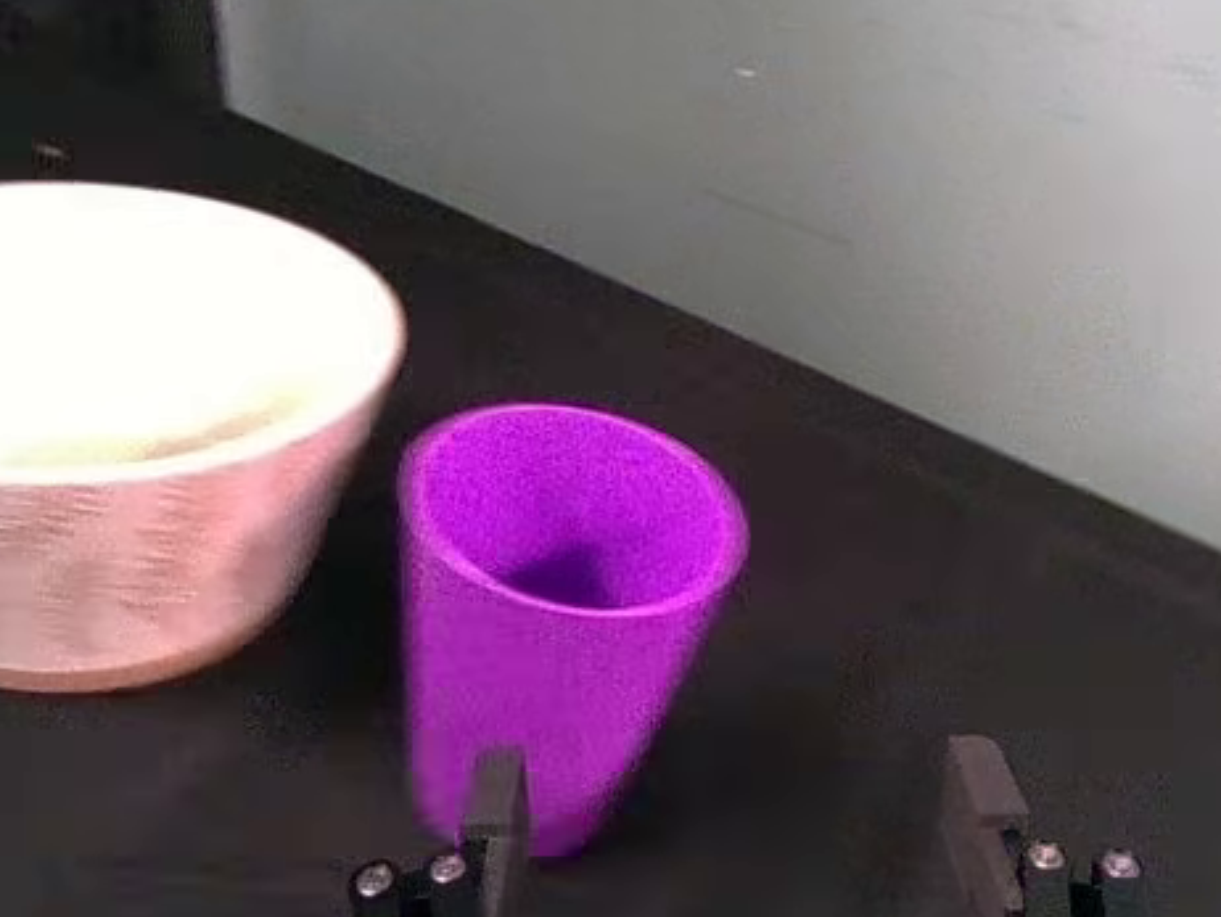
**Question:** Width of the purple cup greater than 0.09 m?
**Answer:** no

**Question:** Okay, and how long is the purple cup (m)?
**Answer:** 0.102 m

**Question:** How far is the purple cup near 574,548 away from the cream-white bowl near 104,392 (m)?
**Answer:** 0.151 m

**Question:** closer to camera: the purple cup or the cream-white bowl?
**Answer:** the purple cup

